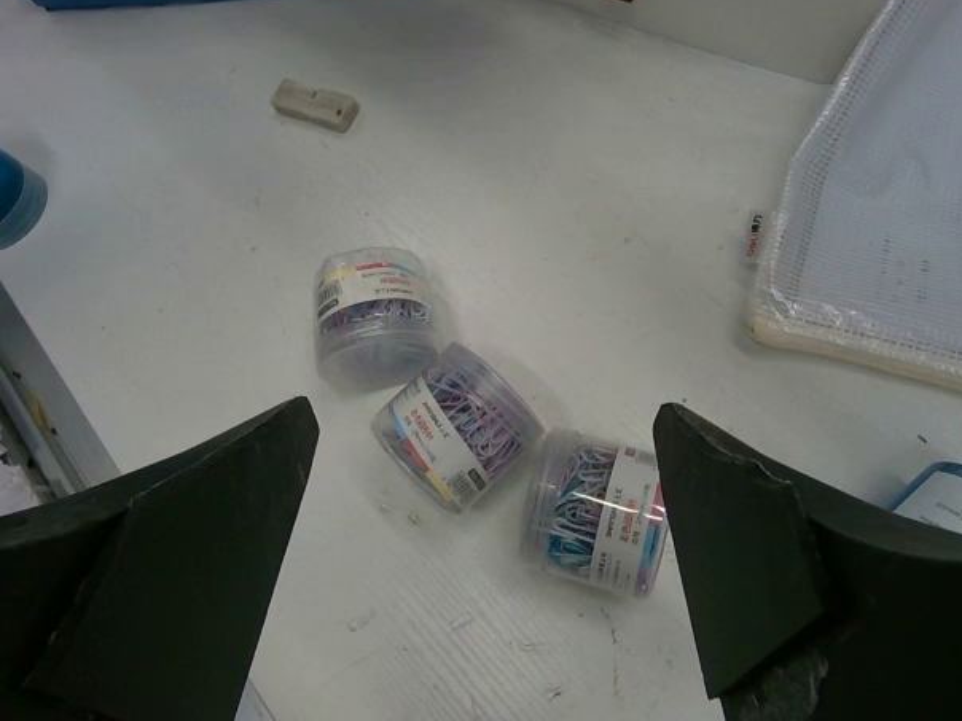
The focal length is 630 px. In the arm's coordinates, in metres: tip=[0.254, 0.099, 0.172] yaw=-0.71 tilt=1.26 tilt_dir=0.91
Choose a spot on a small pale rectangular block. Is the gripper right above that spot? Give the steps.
Small pale rectangular block: at (330, 109)
Spot straight below the gripper: (533, 484)
Gap right in the picture ≈ -0.128 m
Gap up in the picture ≈ 0.236 m
Picture right, in the arm's axes = (cos(yaw), sin(yaw)) = (cos(-0.71), sin(-0.71)) = (0.758, -0.652)
Picture up, in the arm's axes = (-sin(yaw), cos(yaw)) = (0.652, 0.758)
Move = gap right × picture right + gap up × picture up = -0.128 × (0.758, -0.652) + 0.236 × (0.652, 0.758) = (0.057, 0.262) m
Target = tip + move = (0.254, 0.099) + (0.057, 0.262) = (0.311, 0.361) m
Length of the move = √(0.057² + 0.262²) = 0.268 m
Lined up (within 0.02 m)? 0.268 ≥ 0.02, so no
